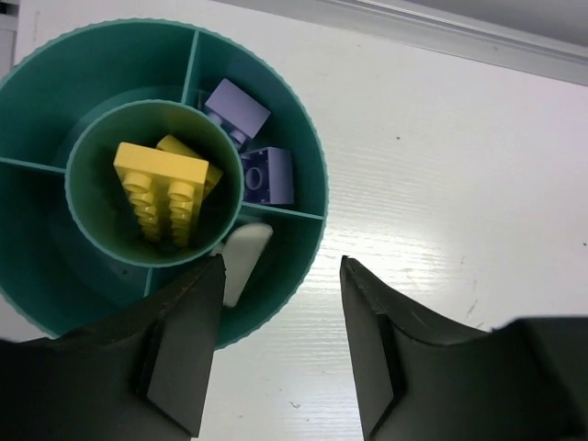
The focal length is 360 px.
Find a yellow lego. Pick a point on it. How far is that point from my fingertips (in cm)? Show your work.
Where the fingertips would meet: pixel (281, 265), depth ≈ 14.9 cm
Yellow lego: pixel (162, 183), depth ≈ 13.8 cm
Forward = object depth - fingertip depth = 13.8 - 14.9 = -1.1 cm
Right of the fingertips ≈ -4.5 cm
Down from the fingertips ≈ -3.3 cm
Straight-line distance = √(forward² + right² + down²) = √((-1.1)² + (-4.5)² + (-3.3)²) = 5.7 cm
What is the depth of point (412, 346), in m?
0.060
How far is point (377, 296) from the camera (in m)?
0.099
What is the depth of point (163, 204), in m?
0.159
